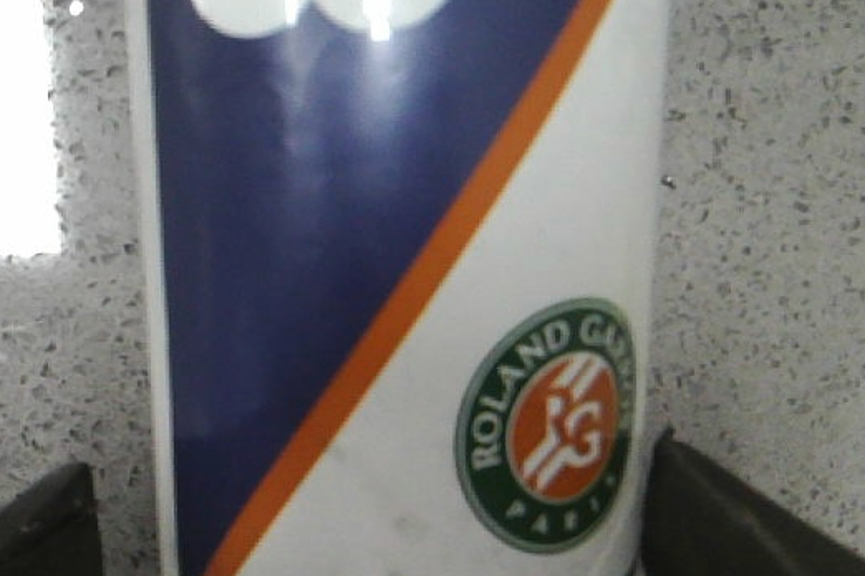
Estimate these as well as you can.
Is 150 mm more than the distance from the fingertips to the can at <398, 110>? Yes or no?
yes
